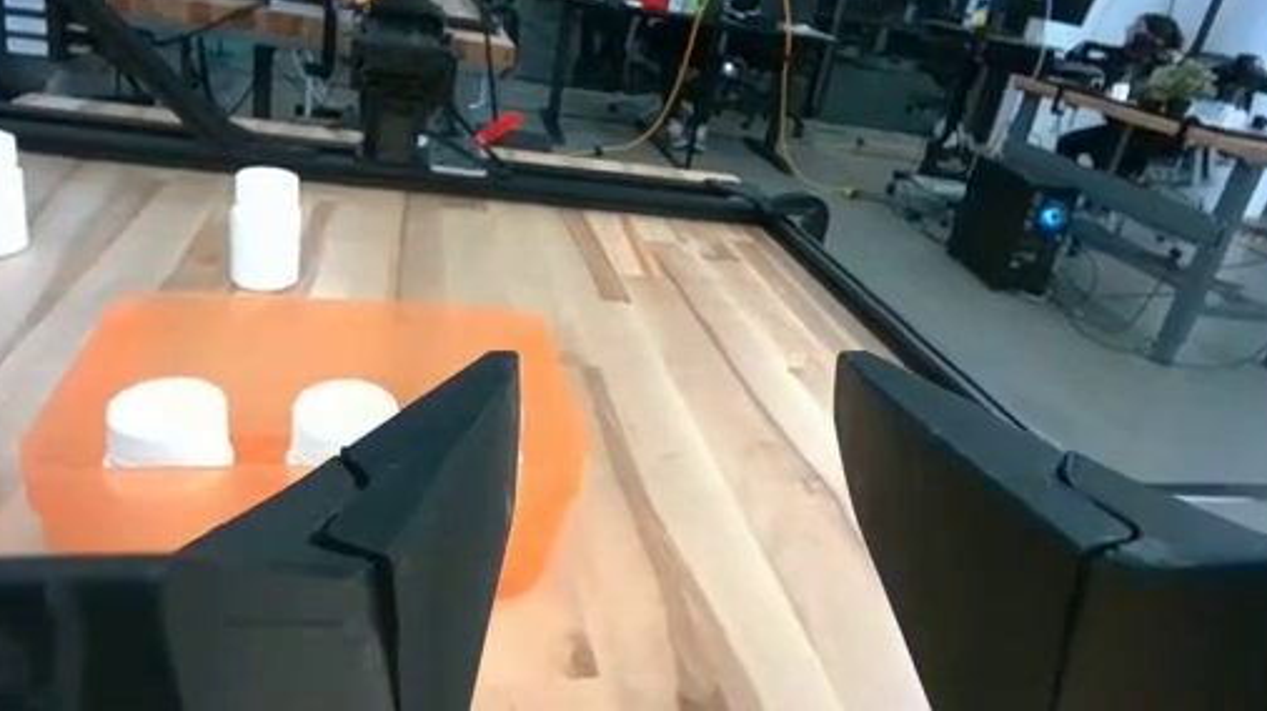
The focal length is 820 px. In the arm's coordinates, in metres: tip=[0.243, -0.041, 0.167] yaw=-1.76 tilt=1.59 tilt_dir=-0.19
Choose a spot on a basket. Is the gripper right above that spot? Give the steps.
Basket: pixel (286, 341)
Spot straight below the gripper: below the picture
Offset right in the picture: about -0.144 m
Offset up in the picture: about 0.237 m
Picture right, in the arm's axes = (cos(yaw), sin(yaw)) = (cos(-1.76), sin(-1.76)) = (-0.188, -0.982)
Picture up, in the arm's axes = (-sin(yaw), cos(yaw)) = (0.982, -0.188)
Move = offset right * picture right + offset up * picture up = -0.144 * (-0.188, -0.982) + 0.237 * (0.982, -0.188) = (0.260, 0.097) m
Target = tip + move = (0.243, -0.041) + (0.260, 0.097) = (0.503, 0.056) m
Distance to move = sqrt(0.260^2 + 0.097^2) = 0.278 m
Lined up (within 0.02 m)? 0.278 >= 0.02, so no
